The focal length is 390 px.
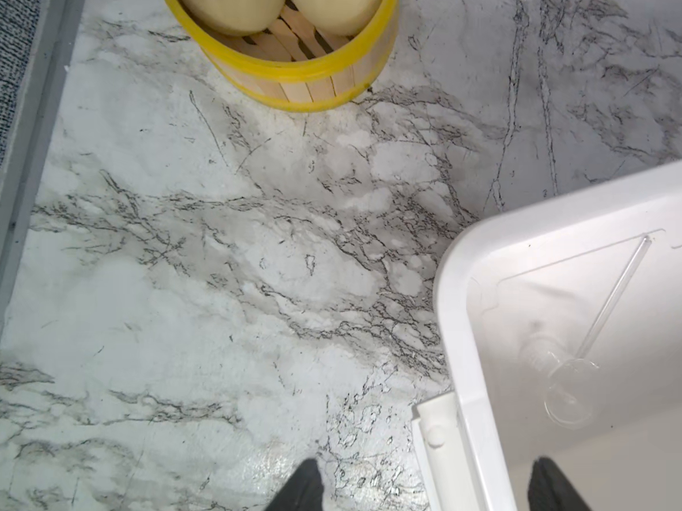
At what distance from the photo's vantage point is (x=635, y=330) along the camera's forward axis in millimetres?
307

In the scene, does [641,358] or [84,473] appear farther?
[84,473]

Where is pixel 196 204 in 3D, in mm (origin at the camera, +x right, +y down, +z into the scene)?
(-109, -38, 343)

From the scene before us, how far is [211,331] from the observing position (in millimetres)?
341

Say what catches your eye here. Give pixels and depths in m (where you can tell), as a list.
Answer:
- little glass vessel (564, 391)
- thin rod (616, 296): 0.308 m

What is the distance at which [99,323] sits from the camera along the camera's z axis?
348 mm

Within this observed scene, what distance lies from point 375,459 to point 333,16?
0.33 meters

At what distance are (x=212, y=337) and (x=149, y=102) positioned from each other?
181 millimetres

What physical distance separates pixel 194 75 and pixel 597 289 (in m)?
0.38

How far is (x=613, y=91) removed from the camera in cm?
31.2

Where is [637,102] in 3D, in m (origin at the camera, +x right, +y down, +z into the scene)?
(0.274, -0.134, 0.310)

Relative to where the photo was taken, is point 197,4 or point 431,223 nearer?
point 197,4

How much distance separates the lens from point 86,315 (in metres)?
0.35

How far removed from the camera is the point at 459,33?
0.33 m

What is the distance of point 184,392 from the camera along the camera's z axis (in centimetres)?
34.3

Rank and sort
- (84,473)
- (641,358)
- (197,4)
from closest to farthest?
1. (197,4)
2. (641,358)
3. (84,473)

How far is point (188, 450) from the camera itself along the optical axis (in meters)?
0.34

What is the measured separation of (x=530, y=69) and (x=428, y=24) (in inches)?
3.85
